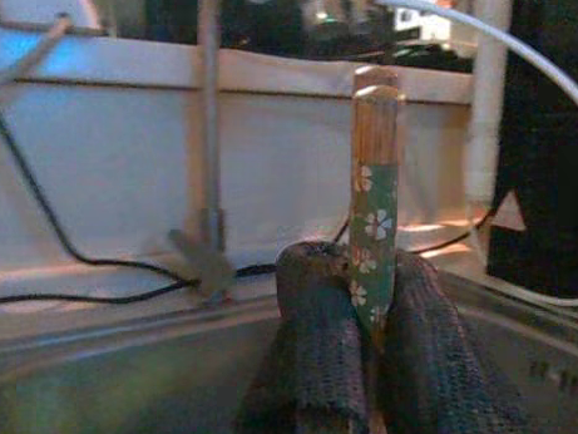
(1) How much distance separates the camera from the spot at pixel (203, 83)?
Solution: about 45.1 centimetres
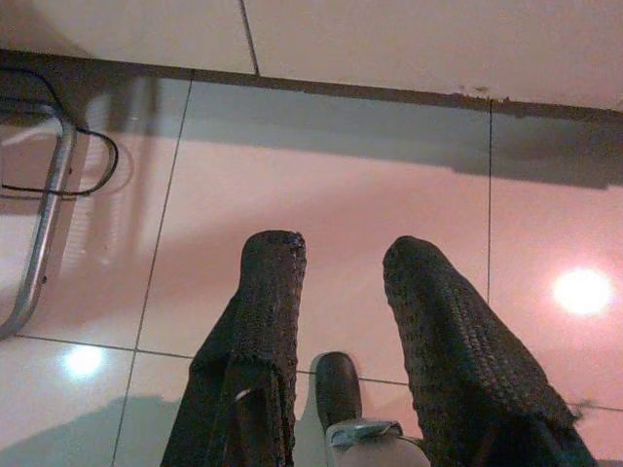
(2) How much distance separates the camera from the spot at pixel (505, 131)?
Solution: about 73.0 centimetres
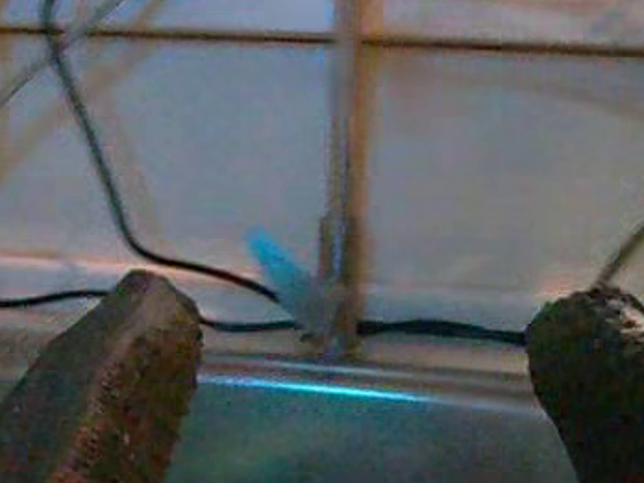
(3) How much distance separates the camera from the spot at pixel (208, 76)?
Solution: about 49.4 centimetres
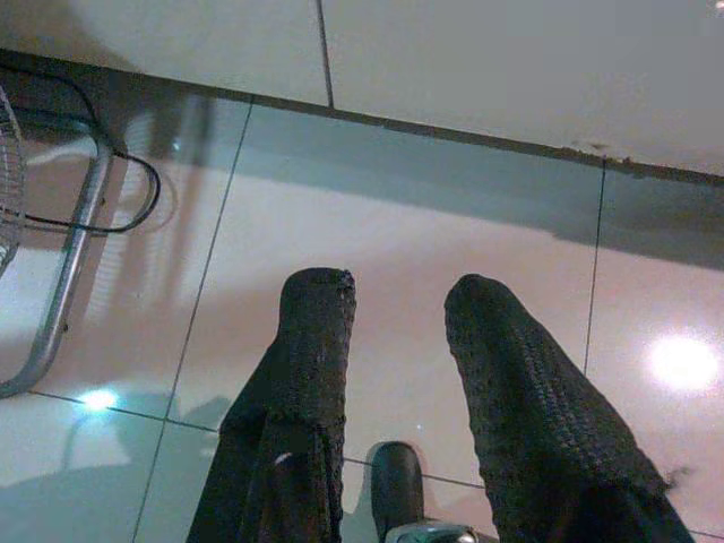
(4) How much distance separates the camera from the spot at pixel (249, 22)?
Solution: about 52.2 centimetres
